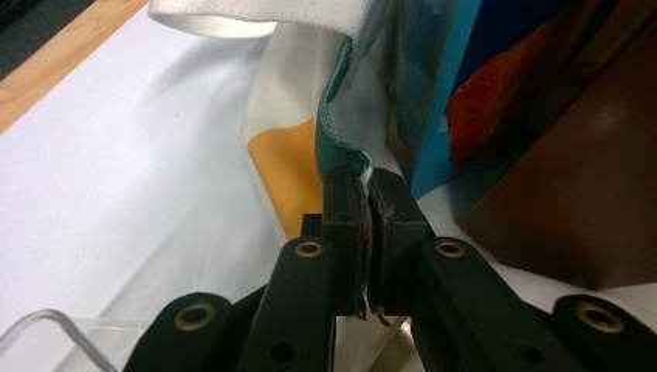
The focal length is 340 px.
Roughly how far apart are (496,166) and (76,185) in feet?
0.804

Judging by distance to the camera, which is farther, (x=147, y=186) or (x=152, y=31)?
(x=152, y=31)

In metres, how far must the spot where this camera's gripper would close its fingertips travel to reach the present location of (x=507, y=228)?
0.071

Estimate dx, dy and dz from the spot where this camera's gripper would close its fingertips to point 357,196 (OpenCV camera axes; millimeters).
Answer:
(-3, -4, -23)

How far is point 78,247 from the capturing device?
18.8 centimetres

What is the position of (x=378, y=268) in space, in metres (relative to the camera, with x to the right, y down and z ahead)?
(0.013, 0.020, 0.081)

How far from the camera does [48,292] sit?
0.589ft

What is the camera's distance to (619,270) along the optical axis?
0.112 m

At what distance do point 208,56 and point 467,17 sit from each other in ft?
0.691

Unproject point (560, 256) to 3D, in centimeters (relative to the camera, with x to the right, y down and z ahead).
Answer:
(8.6, 2.6, 12.3)

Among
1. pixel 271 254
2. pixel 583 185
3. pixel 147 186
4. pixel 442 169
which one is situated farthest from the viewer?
pixel 147 186

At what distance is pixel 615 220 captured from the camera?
9.9 centimetres

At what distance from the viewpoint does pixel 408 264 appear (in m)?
0.079

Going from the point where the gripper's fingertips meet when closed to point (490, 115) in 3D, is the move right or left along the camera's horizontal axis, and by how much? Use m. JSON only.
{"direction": "right", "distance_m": 0.045}

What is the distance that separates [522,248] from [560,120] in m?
0.071

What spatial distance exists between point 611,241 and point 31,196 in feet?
0.949

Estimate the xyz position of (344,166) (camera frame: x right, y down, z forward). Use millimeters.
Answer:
(5, -6, 100)

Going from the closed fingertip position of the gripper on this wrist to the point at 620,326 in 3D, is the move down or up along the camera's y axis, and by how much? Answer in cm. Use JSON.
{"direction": "down", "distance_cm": 1.7}

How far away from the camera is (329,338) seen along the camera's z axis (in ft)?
0.170

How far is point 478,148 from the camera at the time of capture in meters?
0.140

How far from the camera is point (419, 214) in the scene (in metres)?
0.079

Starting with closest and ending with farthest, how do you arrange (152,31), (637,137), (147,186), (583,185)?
(637,137)
(583,185)
(147,186)
(152,31)

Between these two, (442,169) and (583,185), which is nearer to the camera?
(583,185)

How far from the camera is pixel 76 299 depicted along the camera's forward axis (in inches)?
6.93

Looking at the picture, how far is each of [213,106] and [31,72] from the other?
0.183 meters

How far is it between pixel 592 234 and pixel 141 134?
236 mm

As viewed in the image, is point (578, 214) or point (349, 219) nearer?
point (349, 219)
